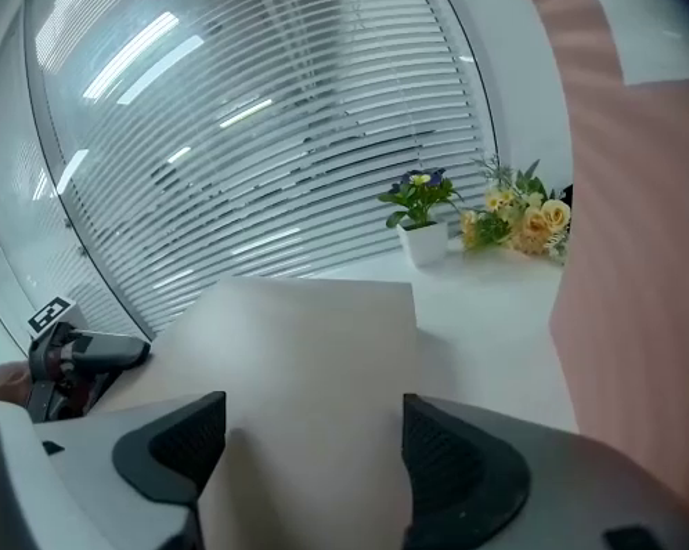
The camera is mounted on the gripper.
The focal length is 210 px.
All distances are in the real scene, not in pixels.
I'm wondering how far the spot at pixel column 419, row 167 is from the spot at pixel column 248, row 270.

42.7 cm

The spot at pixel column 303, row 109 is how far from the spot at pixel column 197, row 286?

48.2 cm

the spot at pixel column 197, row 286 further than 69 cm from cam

no

